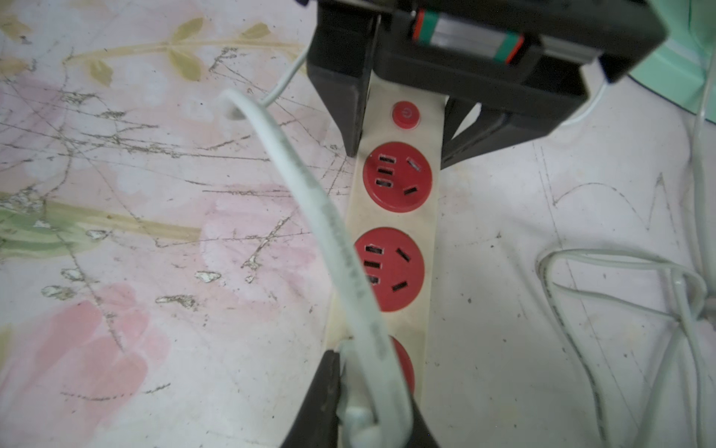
The breadth of the small round red switch at (406, 114) is about 0.6 in.
